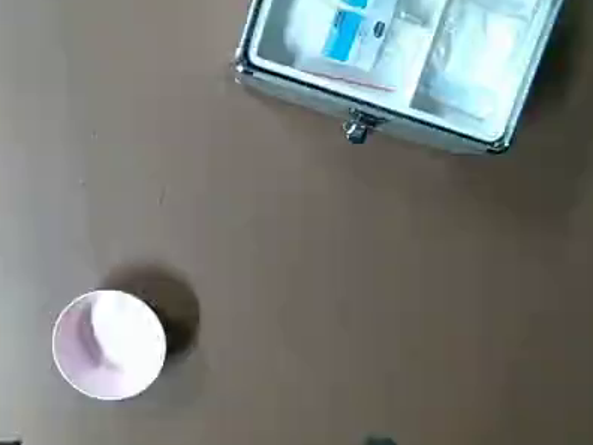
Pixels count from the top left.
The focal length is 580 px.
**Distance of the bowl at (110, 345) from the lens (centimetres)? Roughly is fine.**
63 centimetres

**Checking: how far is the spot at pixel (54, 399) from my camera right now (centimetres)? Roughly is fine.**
63 centimetres

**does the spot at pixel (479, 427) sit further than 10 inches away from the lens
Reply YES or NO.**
YES

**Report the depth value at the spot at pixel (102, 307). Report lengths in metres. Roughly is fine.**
0.62 metres

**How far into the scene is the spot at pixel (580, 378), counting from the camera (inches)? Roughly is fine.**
27 inches

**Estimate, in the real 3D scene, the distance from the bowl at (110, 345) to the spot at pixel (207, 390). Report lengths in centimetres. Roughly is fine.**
12 centimetres

